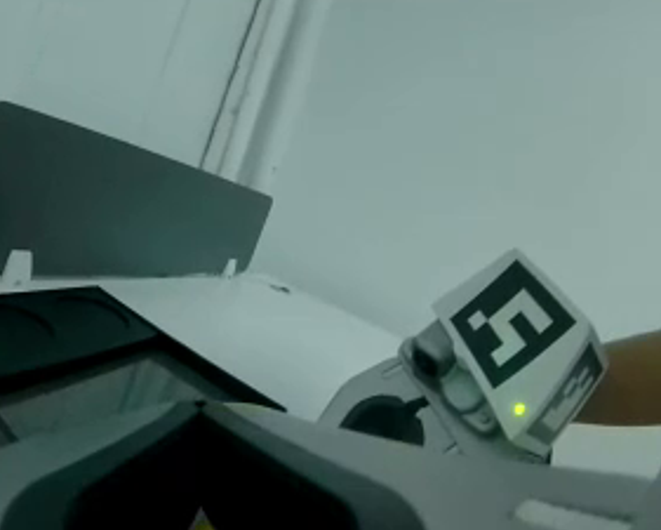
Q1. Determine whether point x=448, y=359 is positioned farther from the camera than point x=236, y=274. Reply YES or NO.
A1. NO

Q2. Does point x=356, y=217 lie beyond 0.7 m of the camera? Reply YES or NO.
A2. YES

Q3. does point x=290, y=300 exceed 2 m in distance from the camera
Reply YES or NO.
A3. NO

